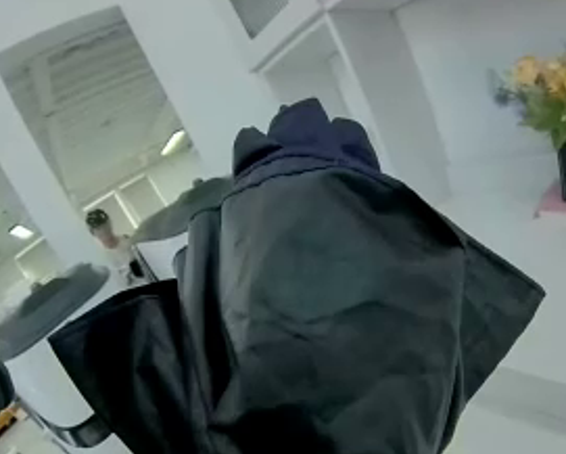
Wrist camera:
**Pick the farther one: the spot at column 113, row 72 or the umbrella at column 318, row 319.**
spot at column 113, row 72

**how far away is the spot at column 389, row 160 from the umbrella at column 318, row 319
Answer in meters.**
0.672

**the depth at the spot at column 389, row 160? Answer in meters.**
0.696

**What's the distance from my viewpoint to the spot at column 30, row 287? Answer in meters.**
0.873

